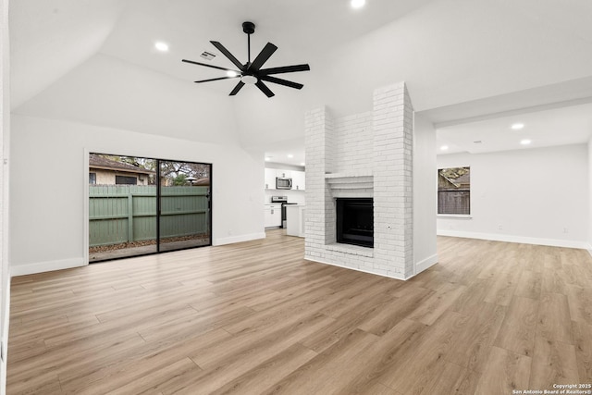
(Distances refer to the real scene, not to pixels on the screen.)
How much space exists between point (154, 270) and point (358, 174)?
3766 millimetres

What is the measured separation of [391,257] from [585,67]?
308 centimetres

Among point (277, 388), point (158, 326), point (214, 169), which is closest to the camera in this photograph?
point (277, 388)

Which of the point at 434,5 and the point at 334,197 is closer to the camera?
the point at 434,5

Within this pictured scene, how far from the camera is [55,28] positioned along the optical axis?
2.62 metres

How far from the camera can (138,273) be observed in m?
4.43

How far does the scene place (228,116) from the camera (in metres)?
6.60

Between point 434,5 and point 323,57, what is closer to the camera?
point 434,5

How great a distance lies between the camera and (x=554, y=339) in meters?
2.40

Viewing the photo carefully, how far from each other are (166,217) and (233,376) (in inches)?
203

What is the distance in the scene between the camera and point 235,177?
7359mm

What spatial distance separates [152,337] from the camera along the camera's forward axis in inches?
96.2

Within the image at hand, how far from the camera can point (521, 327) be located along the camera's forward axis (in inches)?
103

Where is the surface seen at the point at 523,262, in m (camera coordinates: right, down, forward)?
(4.23, 1.21, 5.16)

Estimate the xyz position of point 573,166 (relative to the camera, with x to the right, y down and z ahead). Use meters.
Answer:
(6.69, -0.73, 6.66)

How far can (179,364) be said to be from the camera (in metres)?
2.04

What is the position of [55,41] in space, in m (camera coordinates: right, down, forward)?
(-2.48, -1.61, 2.85)

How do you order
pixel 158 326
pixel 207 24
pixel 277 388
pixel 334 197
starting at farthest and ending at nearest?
1. pixel 334 197
2. pixel 207 24
3. pixel 158 326
4. pixel 277 388

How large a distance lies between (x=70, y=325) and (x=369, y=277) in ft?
11.9

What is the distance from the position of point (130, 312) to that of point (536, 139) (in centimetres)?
828

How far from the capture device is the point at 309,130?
5.28 m

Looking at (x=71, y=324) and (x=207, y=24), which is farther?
(x=207, y=24)

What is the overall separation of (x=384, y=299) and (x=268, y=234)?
5.86 metres
